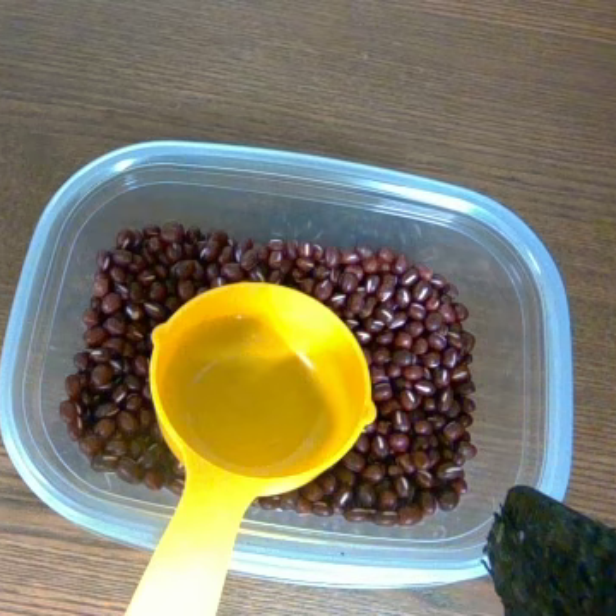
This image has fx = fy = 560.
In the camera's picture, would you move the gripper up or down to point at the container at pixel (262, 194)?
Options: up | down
up
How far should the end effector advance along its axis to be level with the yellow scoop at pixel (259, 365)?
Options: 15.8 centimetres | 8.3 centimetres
8.3 centimetres
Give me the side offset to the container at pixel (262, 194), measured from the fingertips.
Right: 0.8 centimetres
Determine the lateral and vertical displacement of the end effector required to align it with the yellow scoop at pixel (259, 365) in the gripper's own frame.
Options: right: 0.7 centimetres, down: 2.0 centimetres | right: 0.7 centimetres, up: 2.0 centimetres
right: 0.7 centimetres, down: 2.0 centimetres
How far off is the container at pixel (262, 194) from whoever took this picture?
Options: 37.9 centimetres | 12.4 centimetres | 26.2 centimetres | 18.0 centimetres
18.0 centimetres
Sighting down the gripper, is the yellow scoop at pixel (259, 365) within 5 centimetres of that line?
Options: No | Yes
Yes
